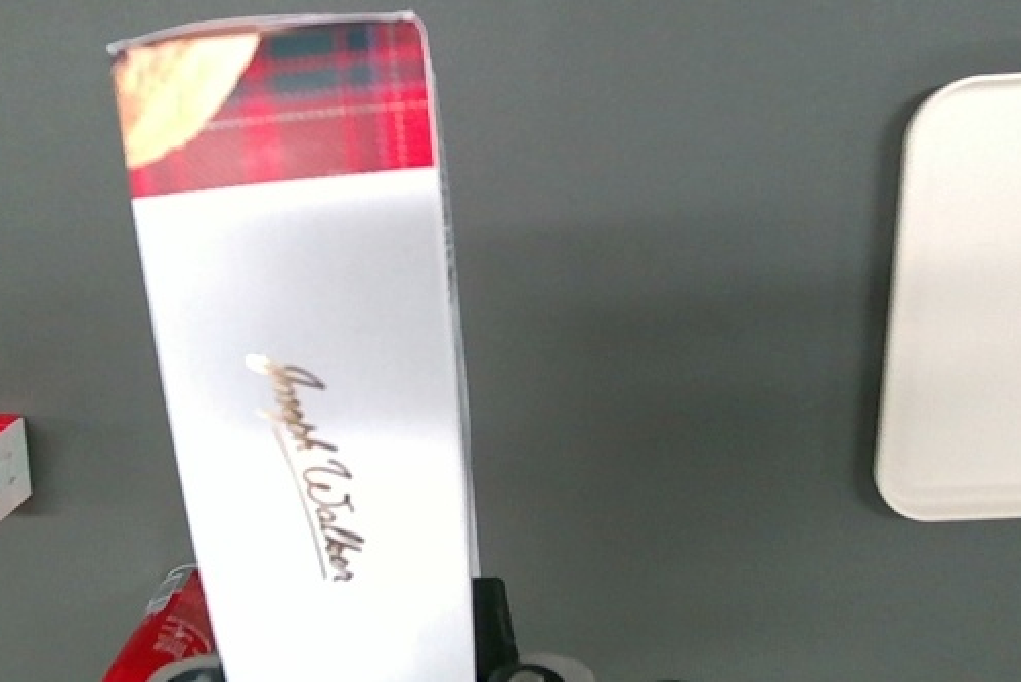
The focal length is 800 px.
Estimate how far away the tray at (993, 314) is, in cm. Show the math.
Actual span ~ 26.4 cm
Edge pixels: (978, 76), (978, 519)
Span in the image = 519 - 76 = 443 px
Depth = focal length * actual span / span in the image = 800 * 26.4 / 443 = 47.7 cm
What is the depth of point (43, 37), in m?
0.428
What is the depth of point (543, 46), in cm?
42.7
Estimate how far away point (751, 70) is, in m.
0.429
